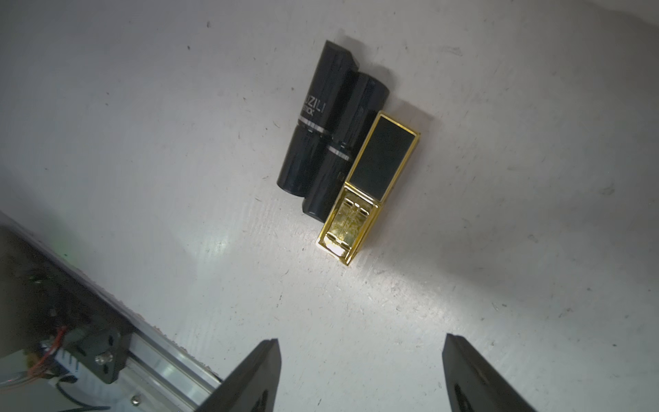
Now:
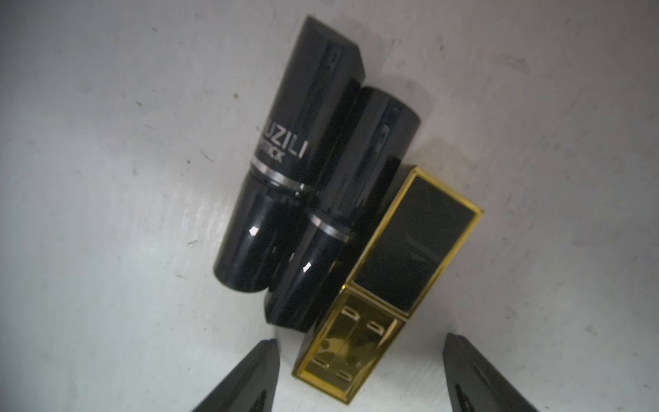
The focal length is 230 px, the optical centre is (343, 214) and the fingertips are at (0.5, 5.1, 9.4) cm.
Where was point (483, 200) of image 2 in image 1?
[440, 140]
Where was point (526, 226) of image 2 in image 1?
[471, 157]
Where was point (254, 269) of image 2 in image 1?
[298, 182]
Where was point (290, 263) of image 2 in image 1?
[317, 177]
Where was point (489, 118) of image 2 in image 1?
[439, 86]
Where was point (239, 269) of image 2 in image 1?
[290, 181]
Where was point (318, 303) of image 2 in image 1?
[331, 199]
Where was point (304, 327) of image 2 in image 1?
[323, 215]
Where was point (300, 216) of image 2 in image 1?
[323, 150]
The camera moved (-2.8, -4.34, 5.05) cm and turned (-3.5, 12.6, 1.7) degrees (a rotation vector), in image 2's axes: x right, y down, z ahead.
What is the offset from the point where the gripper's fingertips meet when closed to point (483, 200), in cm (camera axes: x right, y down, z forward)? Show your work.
Same point in image 1: (440, 140)
Lens distortion: small
With the camera's turn undone = (440, 140) rotated by (3.5, -12.6, -1.7) degrees = (384, 127)
Parallax in x = 384 − 483 = -99 px
Pixels from centre = 384 − 343 = 41 px
Depth = (focal length × move right − pixels from centre × move ahead) / parallax = (230 × (-2.8) − 41 × 5.05) / (-99) = (-644 − 207.05) / (-99) = -851.05 / (-99) = 8.6 cm
Right of the camera = (x − centre x) × depth / focal length = (483 − 343) × 8.6 / 230 = 5.2 cm
Down from the camera = (y − centre y) × depth / focal length = (200 − 214) × 8.6 / 230 = -0.5 cm
Offset = (right, down, depth) − fingertips = (5.2, -0.5, 8.6) − (0.5, 5.1, 9.4) = (4.7, -5.6, -0.8) cm
Between the fingers? no
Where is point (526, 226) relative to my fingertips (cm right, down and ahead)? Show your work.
Same point in image 1: (471, 157)
Lens distortion: small
With the camera's turn undone = (471, 157) rotated by (3.5, -12.6, -1.7) degrees = (411, 145)
Parallax in x = 411 − 526 = -115 px
Pixels from centre = 411 − 343 = 68 px
Depth = (focal length × move right − pixels from centre × move ahead) / parallax = (230 × (-2.8) − 68 × 5.05) / (-115) = (-644 − 343.4) / (-115) = -987.4 / (-115) = 8.6 cm
Right of the camera = (x − centre x) × depth / focal length = (526 − 343) × 8.6 / 230 = 6.8 cm
Down from the camera = (y − centre y) × depth / focal length = (226 − 214) × 8.6 / 230 = 0.4 cm
Offset = (right, down, depth) − fingertips = (6.8, 0.4, 8.6) − (0.5, 5.1, 9.4) = (6.3, -4.7, -0.8) cm
Between the fingers? no
